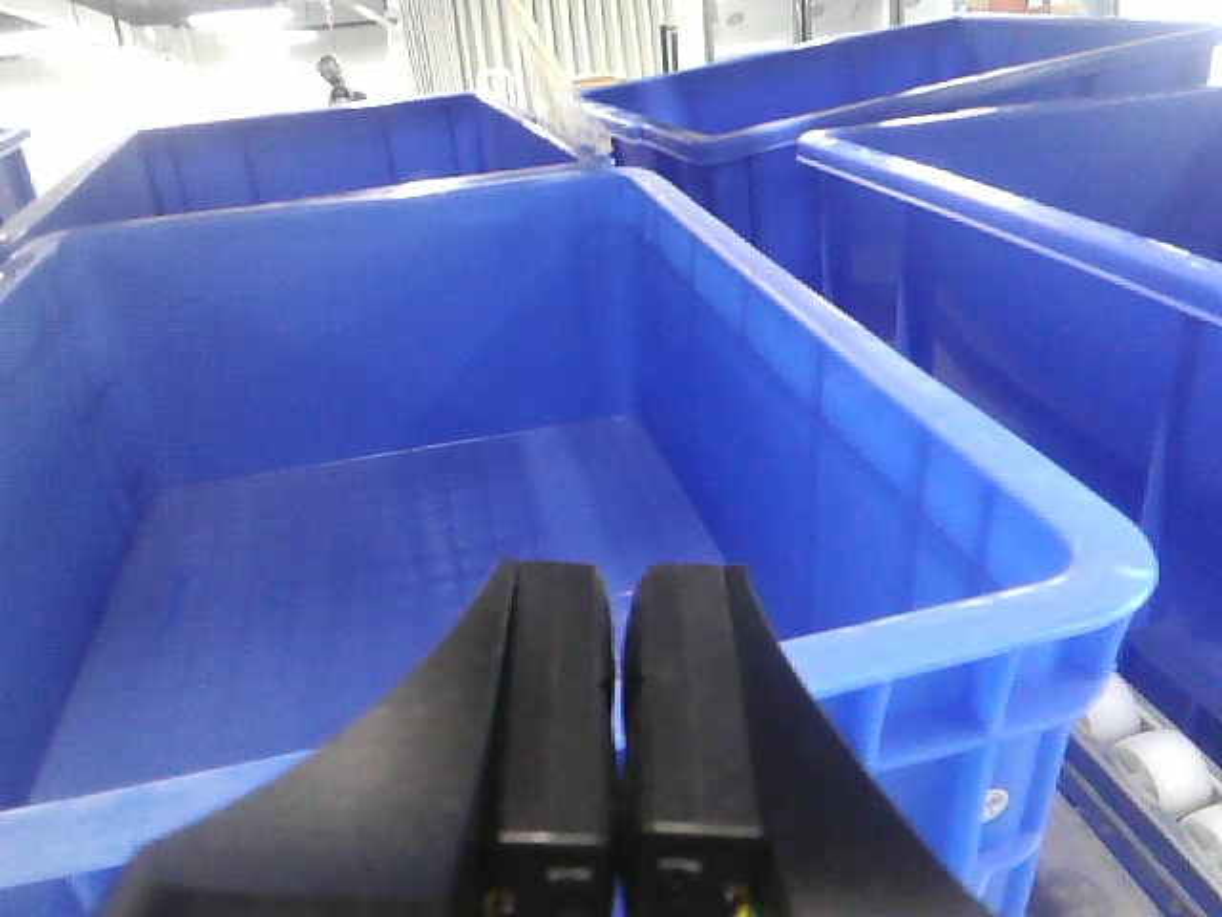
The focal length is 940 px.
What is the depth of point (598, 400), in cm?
58.7
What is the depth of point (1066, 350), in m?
0.394
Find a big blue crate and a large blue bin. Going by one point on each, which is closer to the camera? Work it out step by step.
Big blue crate: pixel (354, 148), depth ≈ 90.2 cm
Large blue bin: pixel (1037, 243), depth ≈ 39.1 cm
Comparison: 39.1 < 90.2
Closer to the camera: large blue bin
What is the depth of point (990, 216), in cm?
41.9
